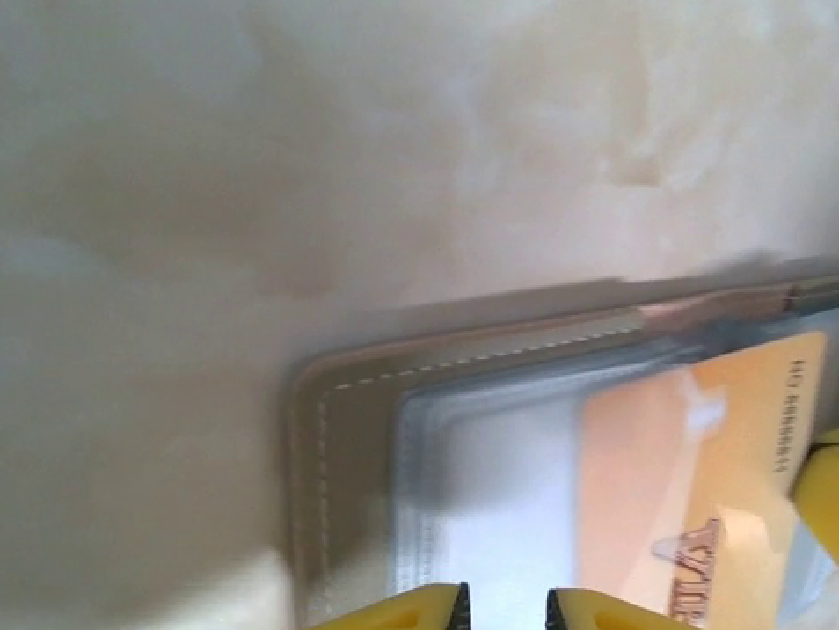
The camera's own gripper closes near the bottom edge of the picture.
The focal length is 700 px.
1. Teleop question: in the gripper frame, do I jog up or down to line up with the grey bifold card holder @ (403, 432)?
up
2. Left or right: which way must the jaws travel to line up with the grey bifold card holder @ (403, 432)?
left
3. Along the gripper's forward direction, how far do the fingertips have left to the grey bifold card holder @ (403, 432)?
1.4 centimeters
